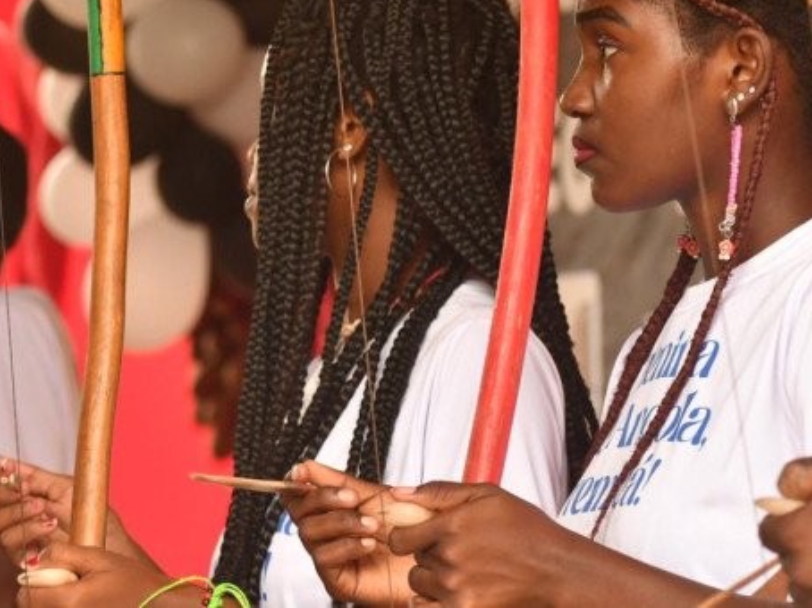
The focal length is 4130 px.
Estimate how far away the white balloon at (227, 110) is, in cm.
593.0
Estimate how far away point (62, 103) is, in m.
6.094
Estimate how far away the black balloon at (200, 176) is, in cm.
589.8
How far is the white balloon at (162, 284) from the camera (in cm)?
590.2
